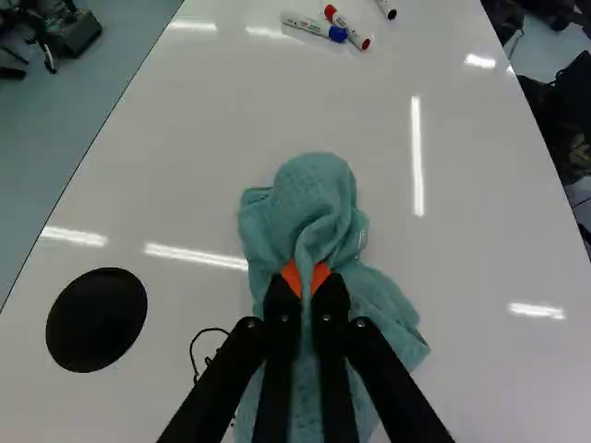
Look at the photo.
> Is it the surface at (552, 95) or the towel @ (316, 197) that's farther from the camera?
the surface at (552, 95)
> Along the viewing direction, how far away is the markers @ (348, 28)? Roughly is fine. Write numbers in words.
thirty-six centimetres
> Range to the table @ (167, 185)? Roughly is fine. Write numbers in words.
twenty-five centimetres
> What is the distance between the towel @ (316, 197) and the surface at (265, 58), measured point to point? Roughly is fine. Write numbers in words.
thirty-two centimetres
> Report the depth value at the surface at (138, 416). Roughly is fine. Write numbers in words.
seventeen centimetres
